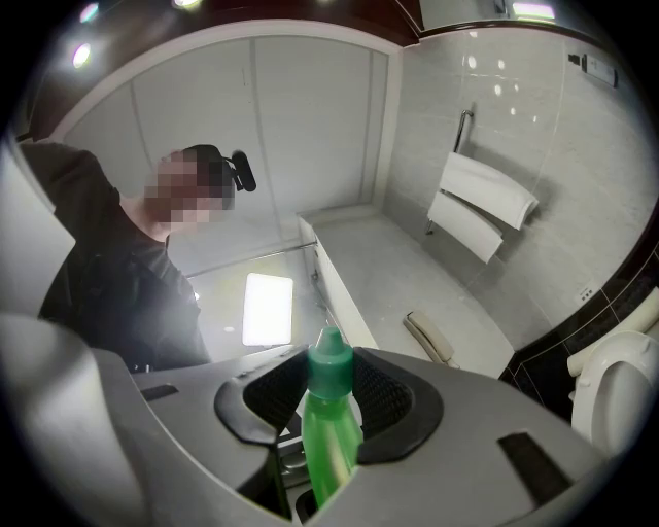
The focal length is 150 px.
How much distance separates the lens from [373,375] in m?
0.074

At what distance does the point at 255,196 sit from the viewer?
849 millimetres

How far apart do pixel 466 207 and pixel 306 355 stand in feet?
2.510

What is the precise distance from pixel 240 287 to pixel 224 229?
1.944 ft

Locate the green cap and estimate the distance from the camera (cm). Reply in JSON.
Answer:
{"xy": [332, 363], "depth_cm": 8.9}

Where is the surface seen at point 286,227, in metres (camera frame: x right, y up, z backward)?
(-0.318, 0.258, -1.080)

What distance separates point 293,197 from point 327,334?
1.001m

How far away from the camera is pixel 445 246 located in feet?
2.398

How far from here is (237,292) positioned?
1.301 m

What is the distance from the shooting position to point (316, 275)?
130.8cm

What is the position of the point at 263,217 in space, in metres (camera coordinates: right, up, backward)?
(-0.449, 0.306, -0.961)

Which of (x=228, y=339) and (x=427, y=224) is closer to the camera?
(x=427, y=224)

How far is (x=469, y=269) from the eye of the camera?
61.9 cm

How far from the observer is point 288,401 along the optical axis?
0.244 feet

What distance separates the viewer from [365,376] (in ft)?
0.264

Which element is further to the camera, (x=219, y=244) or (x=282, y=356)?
(x=219, y=244)

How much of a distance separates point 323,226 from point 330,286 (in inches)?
15.64

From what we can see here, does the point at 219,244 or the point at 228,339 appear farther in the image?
the point at 228,339
